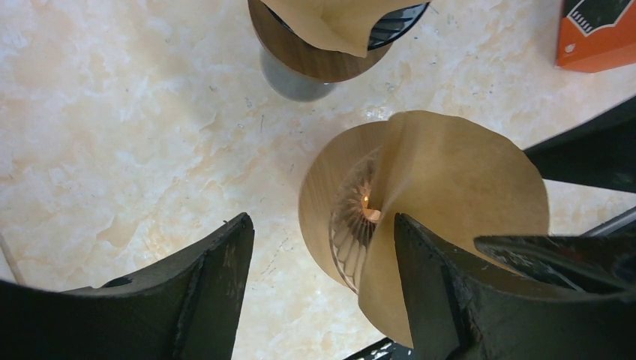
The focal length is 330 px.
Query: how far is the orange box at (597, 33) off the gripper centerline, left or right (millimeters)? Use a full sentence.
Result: Seen from the wrist camera, the orange box at (597, 33) is offset from the fingertips by 288 millimeters to the right.
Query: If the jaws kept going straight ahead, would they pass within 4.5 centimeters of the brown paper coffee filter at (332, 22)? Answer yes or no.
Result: no
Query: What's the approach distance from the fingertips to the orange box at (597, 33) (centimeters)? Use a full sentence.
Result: Looking down the gripper's axis, the fingertips are behind the orange box at (597, 33) by 25.5 centimeters.
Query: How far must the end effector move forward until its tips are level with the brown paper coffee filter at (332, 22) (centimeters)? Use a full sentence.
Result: The approach-axis offset between the TCP and the brown paper coffee filter at (332, 22) is 6.0 centimeters.
